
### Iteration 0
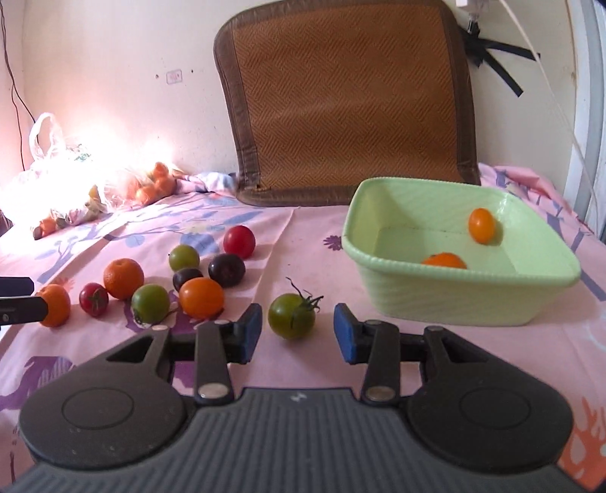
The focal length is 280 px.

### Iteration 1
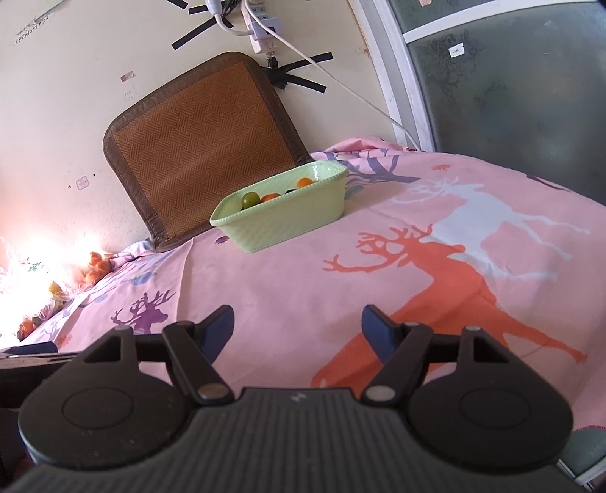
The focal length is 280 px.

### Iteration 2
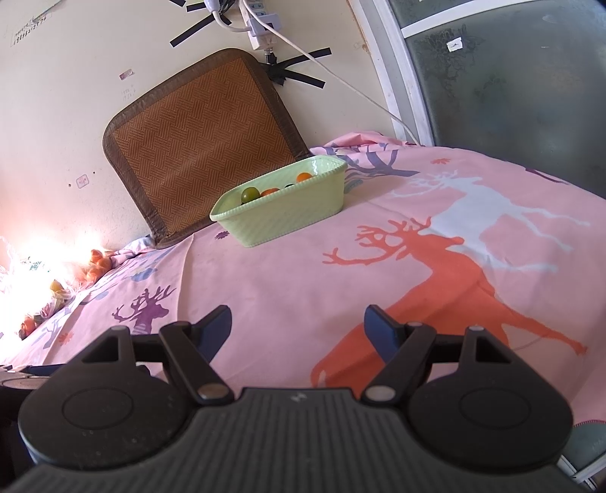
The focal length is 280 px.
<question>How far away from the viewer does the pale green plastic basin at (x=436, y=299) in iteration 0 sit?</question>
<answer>5.8 in</answer>
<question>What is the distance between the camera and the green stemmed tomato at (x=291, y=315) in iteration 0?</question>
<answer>5.9 in</answer>
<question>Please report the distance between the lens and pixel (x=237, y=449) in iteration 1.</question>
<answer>1.5 in</answer>
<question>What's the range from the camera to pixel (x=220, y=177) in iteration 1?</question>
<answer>22.3 in</answer>
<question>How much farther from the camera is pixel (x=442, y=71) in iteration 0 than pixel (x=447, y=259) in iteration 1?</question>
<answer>4.6 in</answer>
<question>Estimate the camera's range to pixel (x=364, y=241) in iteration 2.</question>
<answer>10.0 in</answer>
